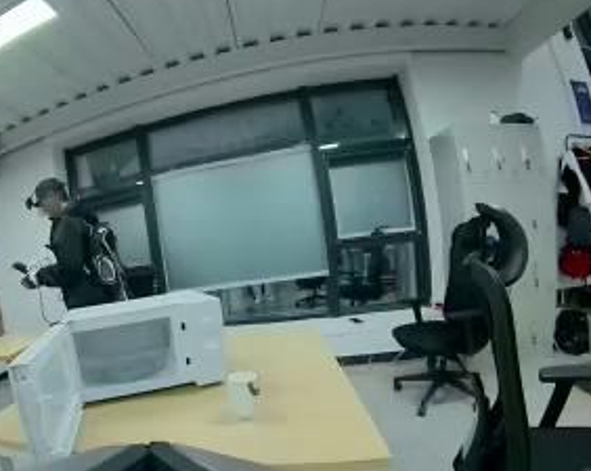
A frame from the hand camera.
Which is closer: the spot at pixel (330,178), the spot at pixel (139,352)?
a: the spot at pixel (330,178) b: the spot at pixel (139,352)
b
Camera distance of the spot at pixel (407,248)?
a: 3.3 meters b: 5.6 meters c: 1.9 meters
a
Could you estimate how far the spot at pixel (183,405) is from the camera?
a: 0.7 meters b: 1.5 meters
a
Report the depth value at the spot at pixel (397,45).
a: 1.5 meters b: 2.9 meters
b
Estimate the camera's range to the spot at pixel (422,268).
a: 3.2 meters b: 1.6 meters
a
Camera distance of the spot at pixel (158,151)?
a: 10.6 meters b: 5.7 meters c: 3.1 meters
c
